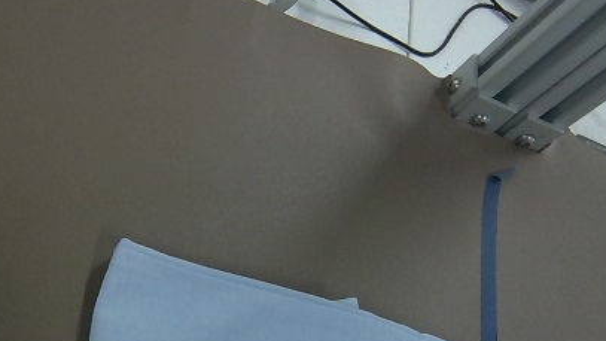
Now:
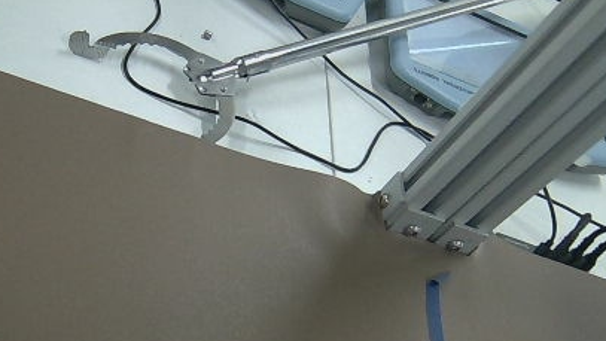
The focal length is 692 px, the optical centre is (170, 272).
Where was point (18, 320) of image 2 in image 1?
[57, 180]
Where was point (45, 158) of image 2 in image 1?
[96, 14]
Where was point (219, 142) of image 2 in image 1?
[287, 12]
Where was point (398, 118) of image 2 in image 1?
[488, 0]
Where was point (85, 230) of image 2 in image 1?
[132, 93]
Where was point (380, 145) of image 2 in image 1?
[463, 28]
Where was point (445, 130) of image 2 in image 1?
[528, 12]
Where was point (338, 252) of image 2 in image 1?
[397, 138]
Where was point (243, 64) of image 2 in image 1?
out of view
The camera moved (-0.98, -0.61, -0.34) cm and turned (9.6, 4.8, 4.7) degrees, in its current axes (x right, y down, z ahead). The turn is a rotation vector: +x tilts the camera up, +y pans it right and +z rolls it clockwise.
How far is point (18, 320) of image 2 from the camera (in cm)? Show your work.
Same point in image 1: (57, 180)
Lens distortion: small
Without the rotation = (57, 180) rotated by (-9.6, -4.8, -4.7) degrees = (-5, 308)
Disparity in x = -5 - 18 = -23 px
Pixels from centre = -5 - 170 = -175 px
Depth = (focal length * move right - pixels from centre * move ahead) / disparity = (692 * (-0.98) - (-175) * (-0.34)) / (-23) = (-678.16 - 59.5) / (-23) = -737.66 / (-23) = 32.1 cm
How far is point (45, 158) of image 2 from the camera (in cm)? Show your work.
Same point in image 1: (96, 14)
Lens distortion: small
Without the rotation = (96, 14) rotated by (-9.6, -4.8, -4.7) degrees = (26, 146)
Disparity in x = 26 - 45 = -19 px
Pixels from centre = 26 - 170 = -144 px
Depth = (focal length * move right - pixels from centre * move ahead) / disparity = (692 * (-0.98) - (-144) * (-0.34)) / (-19) = (-678.16 - 48.96) / (-19) = -727.12 / (-19) = 38.3 cm
